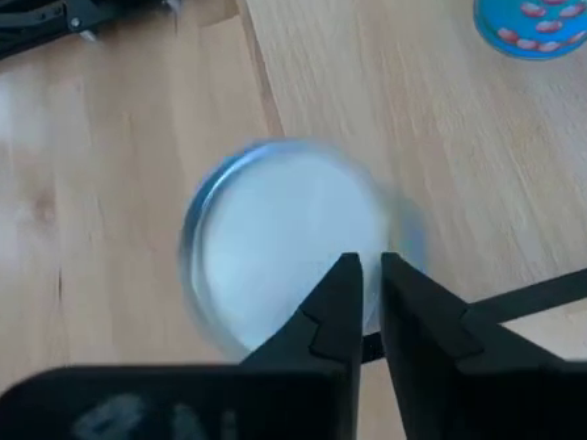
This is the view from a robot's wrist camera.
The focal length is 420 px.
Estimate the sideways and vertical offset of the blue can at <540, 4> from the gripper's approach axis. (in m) right by 0.086 m / up by 0.072 m
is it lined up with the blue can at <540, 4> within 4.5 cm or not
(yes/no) no
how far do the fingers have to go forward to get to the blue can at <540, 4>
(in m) 0.114 m
